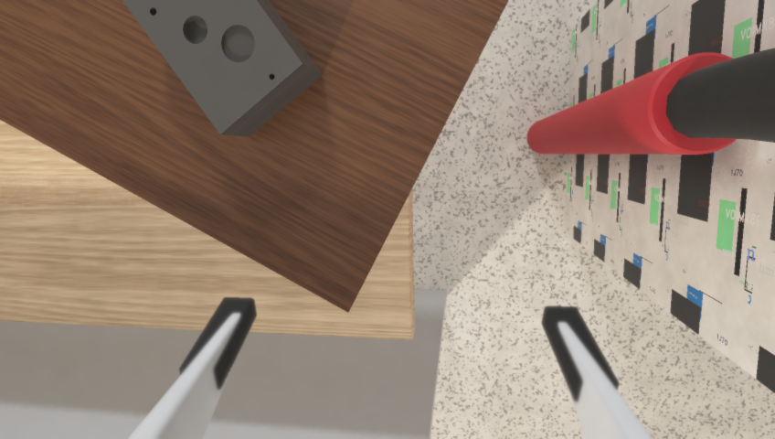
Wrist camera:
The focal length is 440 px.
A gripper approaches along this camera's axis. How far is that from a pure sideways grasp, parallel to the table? ~77 degrees
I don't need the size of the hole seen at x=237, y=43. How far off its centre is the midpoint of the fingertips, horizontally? ~24cm
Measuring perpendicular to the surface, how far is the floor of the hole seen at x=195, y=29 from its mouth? ~1cm
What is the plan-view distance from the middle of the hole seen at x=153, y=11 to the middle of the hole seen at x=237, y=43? ~9cm
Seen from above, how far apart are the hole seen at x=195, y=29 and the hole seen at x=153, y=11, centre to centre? ~5cm
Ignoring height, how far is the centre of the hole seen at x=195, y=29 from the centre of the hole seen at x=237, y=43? ~5cm
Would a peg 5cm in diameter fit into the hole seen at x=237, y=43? No
